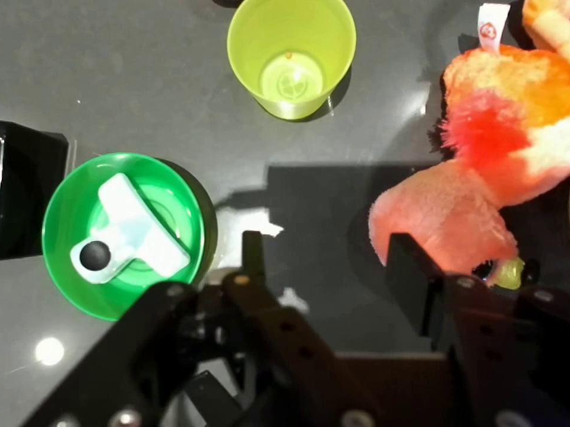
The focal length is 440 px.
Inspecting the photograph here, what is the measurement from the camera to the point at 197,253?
31.1 centimetres

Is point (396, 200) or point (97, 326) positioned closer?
point (396, 200)

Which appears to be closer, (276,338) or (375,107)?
(276,338)

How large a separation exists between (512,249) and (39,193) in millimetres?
336

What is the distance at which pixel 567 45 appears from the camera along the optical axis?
0.28m

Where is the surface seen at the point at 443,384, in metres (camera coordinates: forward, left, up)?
(0.091, -0.032, -0.035)

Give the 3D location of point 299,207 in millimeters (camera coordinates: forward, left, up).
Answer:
(345, -11, 5)

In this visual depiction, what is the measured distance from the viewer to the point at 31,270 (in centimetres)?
35.5

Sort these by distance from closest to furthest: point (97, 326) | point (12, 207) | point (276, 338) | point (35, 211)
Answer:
point (276, 338) < point (12, 207) < point (35, 211) < point (97, 326)

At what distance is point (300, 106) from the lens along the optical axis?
280 mm

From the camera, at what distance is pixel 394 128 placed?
0.34 metres

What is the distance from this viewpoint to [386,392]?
0.282 feet

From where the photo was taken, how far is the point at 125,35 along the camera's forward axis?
14.01 inches

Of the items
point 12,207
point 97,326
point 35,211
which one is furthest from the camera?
point 97,326

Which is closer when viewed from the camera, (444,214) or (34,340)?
(444,214)

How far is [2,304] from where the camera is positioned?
355 mm

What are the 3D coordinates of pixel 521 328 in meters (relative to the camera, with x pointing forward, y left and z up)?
(0.114, -0.059, -0.029)

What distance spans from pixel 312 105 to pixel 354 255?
0.12m

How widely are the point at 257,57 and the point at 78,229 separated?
19.4 cm

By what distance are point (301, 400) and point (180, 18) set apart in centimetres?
35.0

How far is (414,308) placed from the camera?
14.9 cm

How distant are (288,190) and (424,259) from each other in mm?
207

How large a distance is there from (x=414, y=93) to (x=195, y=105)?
0.564 feet
